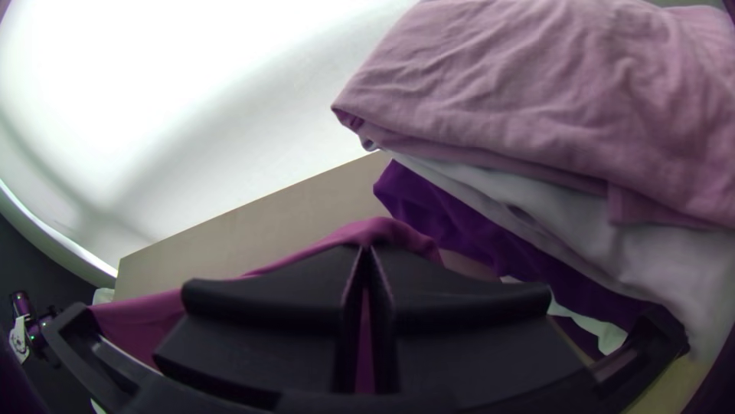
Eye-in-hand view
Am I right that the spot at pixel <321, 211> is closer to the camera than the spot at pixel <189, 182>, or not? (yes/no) yes
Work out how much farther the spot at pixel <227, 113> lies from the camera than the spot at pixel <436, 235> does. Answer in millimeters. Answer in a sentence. Depth difference is 193 mm.
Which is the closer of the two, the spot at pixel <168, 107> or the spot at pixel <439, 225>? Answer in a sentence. The spot at pixel <439, 225> is closest.
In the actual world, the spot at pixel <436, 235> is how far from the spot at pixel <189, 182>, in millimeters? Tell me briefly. Around 493 mm, point to point.
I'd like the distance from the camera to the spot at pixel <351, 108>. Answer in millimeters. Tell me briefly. About 139 mm from the camera.
